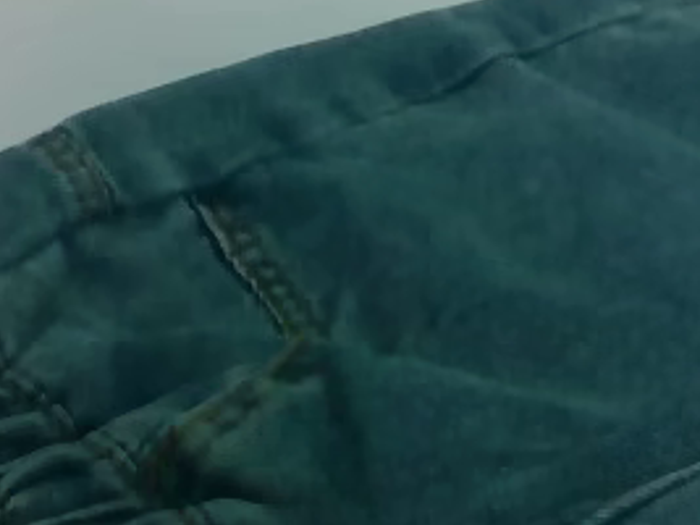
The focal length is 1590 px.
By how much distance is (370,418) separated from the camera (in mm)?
303

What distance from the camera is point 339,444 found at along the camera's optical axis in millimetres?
295

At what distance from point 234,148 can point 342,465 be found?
10.7cm

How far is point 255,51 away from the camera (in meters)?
0.436

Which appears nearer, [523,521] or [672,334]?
[523,521]

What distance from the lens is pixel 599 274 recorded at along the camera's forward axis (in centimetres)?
36.4

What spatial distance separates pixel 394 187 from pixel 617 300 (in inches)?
2.31

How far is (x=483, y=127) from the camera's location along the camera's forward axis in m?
0.406

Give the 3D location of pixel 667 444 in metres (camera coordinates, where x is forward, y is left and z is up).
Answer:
(0.311, -0.061, -0.035)

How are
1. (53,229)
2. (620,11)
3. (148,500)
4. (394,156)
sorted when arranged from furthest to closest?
(620,11) → (394,156) → (53,229) → (148,500)

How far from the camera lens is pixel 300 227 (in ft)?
1.181

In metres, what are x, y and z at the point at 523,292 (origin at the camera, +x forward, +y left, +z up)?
(0.354, -0.038, -0.007)

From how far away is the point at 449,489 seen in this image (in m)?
0.292

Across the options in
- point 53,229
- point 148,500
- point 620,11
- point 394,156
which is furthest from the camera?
point 620,11

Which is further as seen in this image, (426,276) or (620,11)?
(620,11)

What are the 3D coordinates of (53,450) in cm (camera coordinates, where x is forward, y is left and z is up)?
(27.7, 5.2, -3.3)

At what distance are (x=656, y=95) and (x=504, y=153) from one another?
0.058 meters

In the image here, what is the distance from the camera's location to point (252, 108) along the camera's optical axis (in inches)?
15.02

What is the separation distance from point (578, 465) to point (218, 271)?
0.089 m

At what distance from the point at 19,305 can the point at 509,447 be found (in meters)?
0.099

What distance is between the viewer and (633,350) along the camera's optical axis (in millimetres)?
342

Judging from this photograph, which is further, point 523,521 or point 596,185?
point 596,185

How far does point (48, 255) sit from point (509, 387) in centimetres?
9.8
